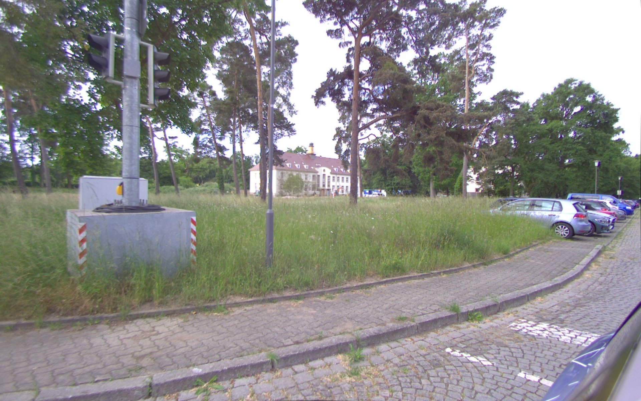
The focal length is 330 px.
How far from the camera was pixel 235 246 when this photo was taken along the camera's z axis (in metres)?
5.67

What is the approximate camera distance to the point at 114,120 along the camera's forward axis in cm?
1465

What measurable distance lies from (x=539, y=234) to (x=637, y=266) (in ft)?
9.42

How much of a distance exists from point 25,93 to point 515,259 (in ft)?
36.8

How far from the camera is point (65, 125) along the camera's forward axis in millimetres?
14201

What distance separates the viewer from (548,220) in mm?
12377

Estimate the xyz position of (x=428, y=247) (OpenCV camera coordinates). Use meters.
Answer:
(2.24, 0.97, 6.59)

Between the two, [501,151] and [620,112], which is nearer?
[501,151]

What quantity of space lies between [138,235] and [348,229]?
3719mm

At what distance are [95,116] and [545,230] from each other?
17.5 m

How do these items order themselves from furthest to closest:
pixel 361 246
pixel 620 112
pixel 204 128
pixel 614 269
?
pixel 620 112 → pixel 204 128 → pixel 614 269 → pixel 361 246

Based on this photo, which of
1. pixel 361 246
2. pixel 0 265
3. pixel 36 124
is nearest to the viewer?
pixel 0 265

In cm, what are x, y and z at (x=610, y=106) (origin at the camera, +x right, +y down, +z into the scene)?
(5826, -1714, 6558)

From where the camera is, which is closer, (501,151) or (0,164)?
(501,151)

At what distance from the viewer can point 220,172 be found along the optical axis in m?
54.1

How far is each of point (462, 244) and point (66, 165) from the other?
1760cm

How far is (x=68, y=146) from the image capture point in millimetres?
14532

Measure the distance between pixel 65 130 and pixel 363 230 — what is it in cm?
1409

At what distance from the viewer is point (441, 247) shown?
21.6 ft

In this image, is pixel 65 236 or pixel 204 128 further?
pixel 204 128

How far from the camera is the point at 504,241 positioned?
26.2 feet

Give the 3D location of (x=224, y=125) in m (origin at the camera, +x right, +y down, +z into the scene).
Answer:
(-11.95, -8.85, 43.02)

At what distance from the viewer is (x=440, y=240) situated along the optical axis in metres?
7.23
